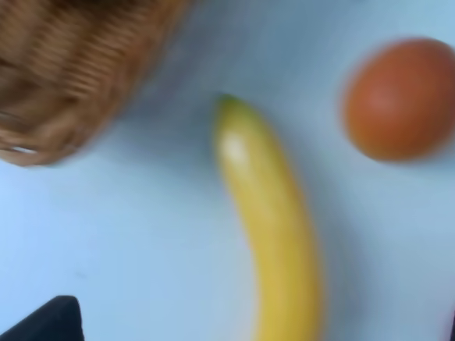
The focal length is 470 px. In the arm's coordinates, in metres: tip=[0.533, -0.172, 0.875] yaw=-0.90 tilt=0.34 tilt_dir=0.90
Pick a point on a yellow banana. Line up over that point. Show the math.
Yellow banana: at (269, 235)
Going straight down, the gripper lands at: (276, 234)
Offset right in the picture ≈ -0.003 m
Offset up in the picture ≈ -0.001 m
Picture right, in the arm's axes = (cos(yaw), sin(yaw)) = (cos(-0.90), sin(-0.90)) = (0.622, -0.783)
Picture up, in the arm's axes = (-sin(yaw), cos(yaw)) = (0.783, 0.622)
Move = offset right × picture right + offset up × picture up = -0.003 × (0.622, -0.783) + (-0.001) × (0.783, 0.622) = (-0.003, 0.002) m
Target = tip + move = (0.533, -0.172) + (-0.003, 0.002) = (0.530, -0.170) m
Length of the move = √((-0.003)² + 0.002²) = 0.004 m
Lined up to begin with (within 0.02 m)? 0.004 < 0.02, so yes
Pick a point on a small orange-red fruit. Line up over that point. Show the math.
Small orange-red fruit: at (405, 97)
Going straight down, the gripper lands at: (276, 234)
Offset right in the picture ≈ 0.061 m
Offset up in the picture ≈ 0.067 m
Picture right, in the arm's axes = (cos(yaw), sin(yaw)) = (cos(-0.90), sin(-0.90)) = (0.622, -0.783)
Picture up, in the arm's axes = (-sin(yaw), cos(yaw)) = (0.783, 0.622)
Move = offset right × picture right + offset up × picture up = 0.061 × (0.622, -0.783) + 0.067 × (0.783, 0.622) = (0.090, -0.006) m
Target = tip + move = (0.533, -0.172) + (0.090, -0.006) = (0.623, -0.178) m
Length of the move = √(0.090² + (-0.006)²) = 0.090 m
Lined up to begin with (within 0.02 m)? 0.090 ≥ 0.02, so no
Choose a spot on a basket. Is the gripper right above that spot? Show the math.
Basket: at (71, 70)
Going straight down, the gripper lands at: (276, 234)
Offset right in the picture ≈ -0.116 m
Offset up in the picture ≈ 0.090 m
Picture right, in the arm's axes = (cos(yaw), sin(yaw)) = (cos(-0.90), sin(-0.90)) = (0.622, -0.783)
Picture up, in the arm's axes = (-sin(yaw), cos(yaw)) = (0.783, 0.622)
Move = offset right × picture right + offset up × picture up = -0.116 × (0.622, -0.783) + 0.090 × (0.783, 0.622) = (-0.002, 0.147) m
Target = tip + move = (0.533, -0.172) + (-0.002, 0.147) = (0.531, -0.025) m
Length of the move = √((-0.002)² + 0.147²) = 0.147 m
Lined up (within 0.02 m)? 0.147 ≥ 0.02, so no
